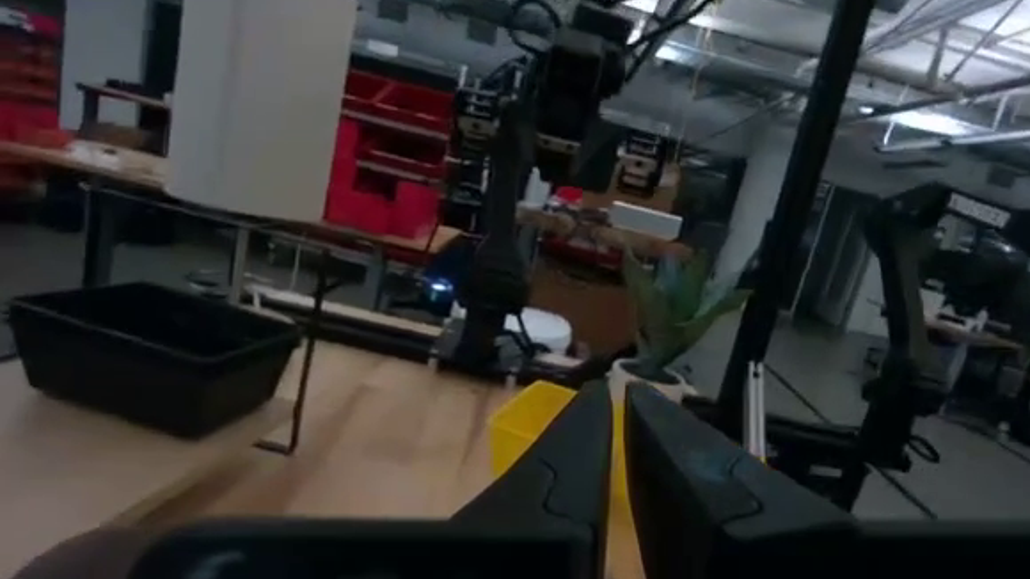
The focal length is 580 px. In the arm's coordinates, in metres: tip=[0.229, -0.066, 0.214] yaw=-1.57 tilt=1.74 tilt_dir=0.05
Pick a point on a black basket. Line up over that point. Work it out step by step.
Black basket: at (139, 350)
Spot straight below the gripper: below the picture
Error right in the picture ≈ -0.268 m
Error up in the picture ≈ 0.253 m
Picture right, in the arm's axes = (cos(yaw), sin(yaw)) = (cos(-1.57), sin(-1.57)) = (0.001, -1.000)
Picture up, in the arm's axes = (-sin(yaw), cos(yaw)) = (1.000, 0.001)
Move = error right * picture right + error up * picture up = -0.268 * (0.001, -1.000) + 0.253 * (1.000, 0.001) = (0.253, 0.268) m
Goal = tip + move = (0.229, -0.066) + (0.253, 0.268) = (0.482, 0.202) m
Distance to move = sqrt(0.253^2 + 0.268^2) = 0.369 m
Lined up before moving (within 0.02 m)? 0.369 >= 0.02, so no
